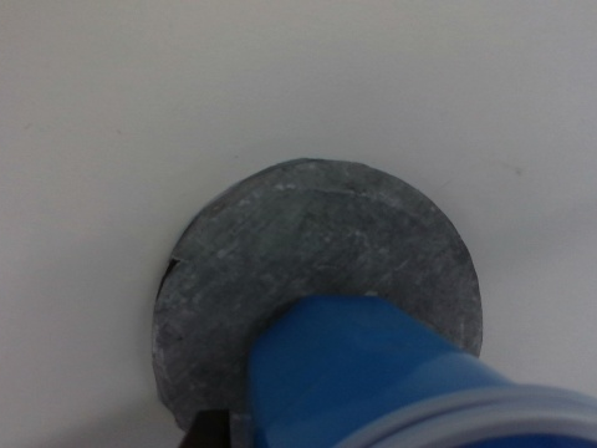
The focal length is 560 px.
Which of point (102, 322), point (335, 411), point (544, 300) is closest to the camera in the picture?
point (335, 411)

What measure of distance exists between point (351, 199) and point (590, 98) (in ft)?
0.240

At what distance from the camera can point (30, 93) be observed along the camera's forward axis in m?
0.136

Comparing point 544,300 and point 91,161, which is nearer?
point 91,161

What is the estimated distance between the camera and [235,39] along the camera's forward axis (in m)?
0.140

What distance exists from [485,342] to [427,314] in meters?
0.024

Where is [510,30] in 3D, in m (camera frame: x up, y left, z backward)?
(0.051, -0.056, -0.152)

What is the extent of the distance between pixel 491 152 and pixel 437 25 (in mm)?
38

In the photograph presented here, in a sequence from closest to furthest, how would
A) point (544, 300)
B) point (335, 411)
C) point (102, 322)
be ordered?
point (335, 411)
point (102, 322)
point (544, 300)

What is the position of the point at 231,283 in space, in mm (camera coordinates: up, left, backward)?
(-16, 18, -152)

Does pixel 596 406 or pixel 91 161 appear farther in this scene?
pixel 596 406

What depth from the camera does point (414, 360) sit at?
0.149m

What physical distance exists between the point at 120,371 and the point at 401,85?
110mm

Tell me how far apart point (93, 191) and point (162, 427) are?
2.82 inches

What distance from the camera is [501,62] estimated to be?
15.4cm

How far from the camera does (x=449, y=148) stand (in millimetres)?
157

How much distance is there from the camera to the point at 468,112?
156 mm

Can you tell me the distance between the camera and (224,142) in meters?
0.146

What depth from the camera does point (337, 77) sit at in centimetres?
14.7

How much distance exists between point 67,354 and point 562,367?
14.9 cm

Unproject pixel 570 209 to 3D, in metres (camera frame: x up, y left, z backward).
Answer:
(0.004, -0.079, -0.168)

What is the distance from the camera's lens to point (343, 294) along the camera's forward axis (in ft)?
0.522

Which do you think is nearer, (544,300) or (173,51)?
(173,51)
